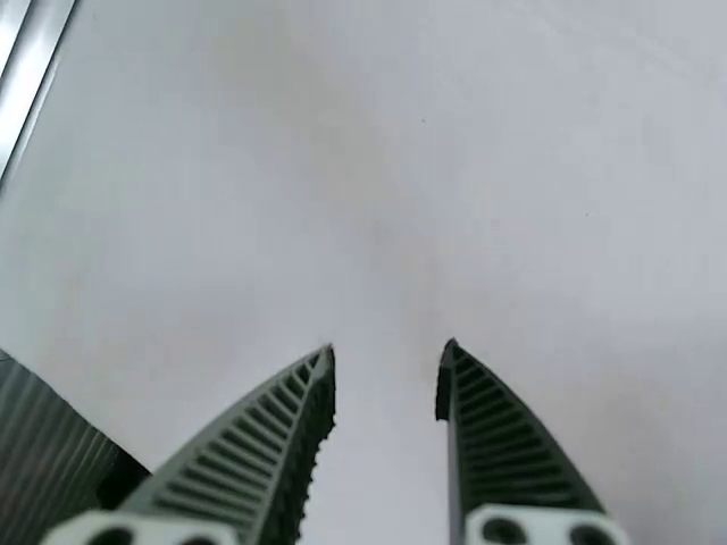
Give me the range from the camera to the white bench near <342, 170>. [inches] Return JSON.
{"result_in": 9.0}
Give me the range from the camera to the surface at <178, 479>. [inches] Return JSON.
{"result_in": 3.3}
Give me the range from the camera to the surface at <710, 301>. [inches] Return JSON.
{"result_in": 8.0}
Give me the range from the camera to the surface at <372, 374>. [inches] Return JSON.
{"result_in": 9.5}
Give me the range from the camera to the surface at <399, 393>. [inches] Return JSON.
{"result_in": 9.5}
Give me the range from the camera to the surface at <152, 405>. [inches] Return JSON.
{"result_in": 10.6}
